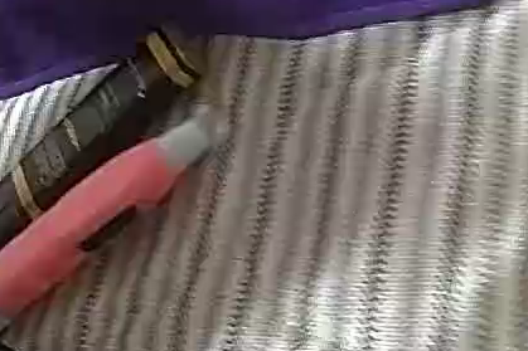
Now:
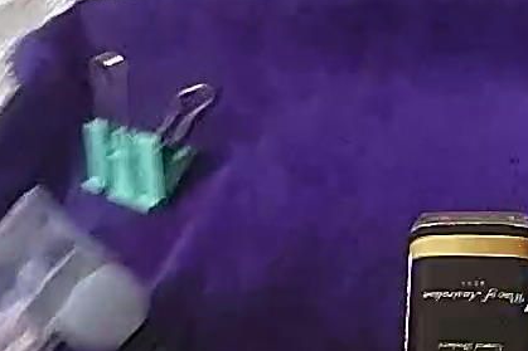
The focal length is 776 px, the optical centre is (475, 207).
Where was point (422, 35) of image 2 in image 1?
out of view
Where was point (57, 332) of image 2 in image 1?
out of view
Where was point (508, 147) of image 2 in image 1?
out of view
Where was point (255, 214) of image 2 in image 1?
out of view
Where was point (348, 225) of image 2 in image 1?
out of view
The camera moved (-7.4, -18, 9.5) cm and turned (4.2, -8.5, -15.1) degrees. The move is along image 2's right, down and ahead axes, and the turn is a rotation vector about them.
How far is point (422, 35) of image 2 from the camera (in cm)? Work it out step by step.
Same point in image 1: out of view, so can't triangulate
Depth ~ 24.4 cm
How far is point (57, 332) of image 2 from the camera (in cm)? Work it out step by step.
Same point in image 1: out of view, so can't triangulate
Depth ~ 22.4 cm
